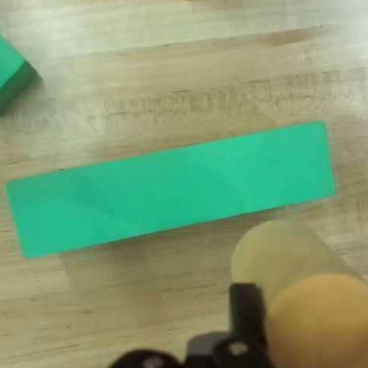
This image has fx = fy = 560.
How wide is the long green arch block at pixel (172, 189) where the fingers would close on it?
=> about 0.036 m
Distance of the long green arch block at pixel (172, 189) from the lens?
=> about 0.260 m
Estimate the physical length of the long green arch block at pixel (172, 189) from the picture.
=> about 0.151 m
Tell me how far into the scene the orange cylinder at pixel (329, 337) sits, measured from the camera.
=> about 0.145 m
